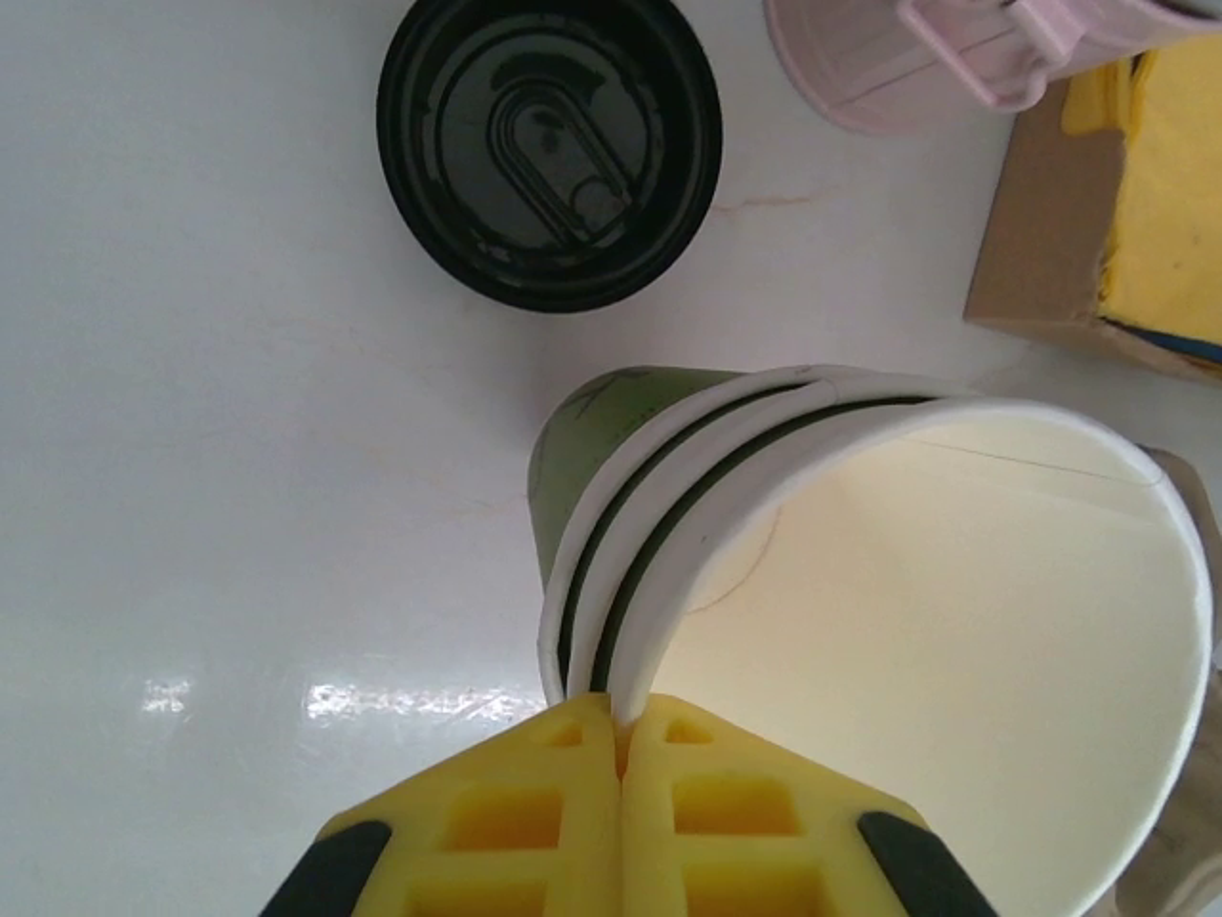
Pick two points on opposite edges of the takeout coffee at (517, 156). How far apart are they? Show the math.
Physical size: about 9.0 cm
Opposite edges: (380, 156), (720, 156)
Size in the image = 720 - 380 = 340 px
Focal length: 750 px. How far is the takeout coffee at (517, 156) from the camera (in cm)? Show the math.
Depth = focal length * physical size / size in the image = 750 * 9.0 / 340 = 19.9 cm
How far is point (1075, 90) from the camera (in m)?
0.251
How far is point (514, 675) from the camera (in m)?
0.270
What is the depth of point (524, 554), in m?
0.262
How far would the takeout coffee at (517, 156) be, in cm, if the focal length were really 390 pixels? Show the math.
Depth = focal length * physical size / size in the image = 390 * 9.0 / 340 = 10.3 cm
